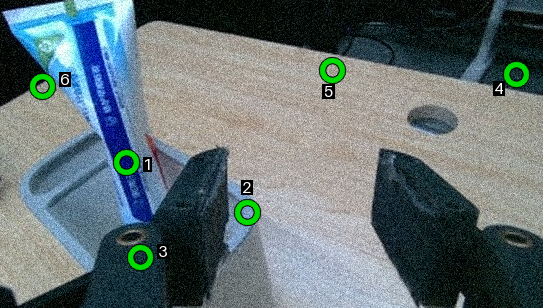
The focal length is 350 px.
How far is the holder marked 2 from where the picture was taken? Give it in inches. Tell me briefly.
The distance between the lens and the holder marked 2 is 6.7 in.
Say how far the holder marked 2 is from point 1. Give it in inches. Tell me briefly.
The actual distance between the holder marked 2 and point 1 is close to 2.7 in.
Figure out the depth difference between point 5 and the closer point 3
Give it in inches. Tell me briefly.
How much farther point 5 is than point 3 from the camera: 15.7 in.
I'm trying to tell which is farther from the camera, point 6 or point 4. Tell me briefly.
Of the pair point 6 and point 4, the one farther out is point 4.
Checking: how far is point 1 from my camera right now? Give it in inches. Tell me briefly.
Point 1 sits 7.1 in from the camera.
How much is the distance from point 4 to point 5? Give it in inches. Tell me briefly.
A straight line from point 4 to point 5 would be 53.8 in long.
